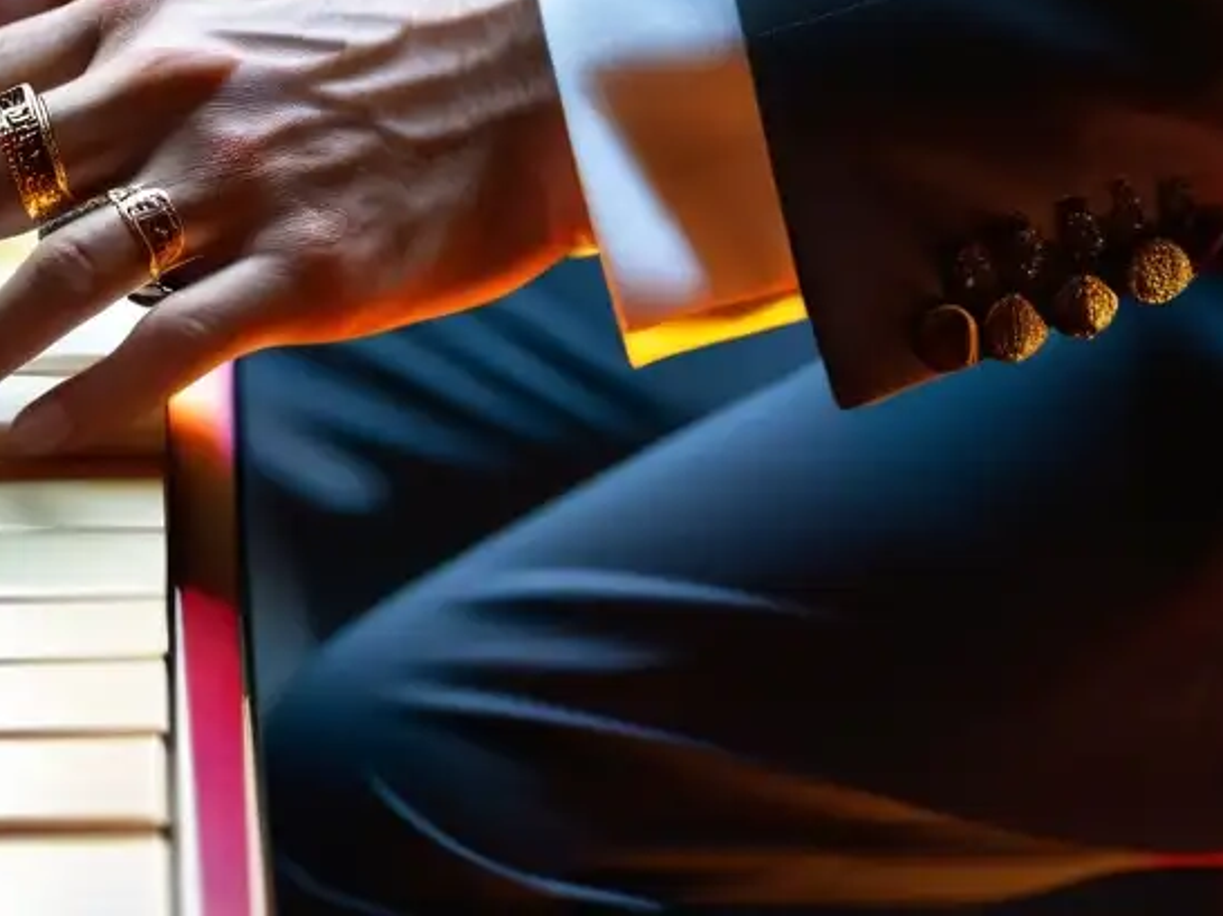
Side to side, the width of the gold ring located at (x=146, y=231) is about 0.021 metres.
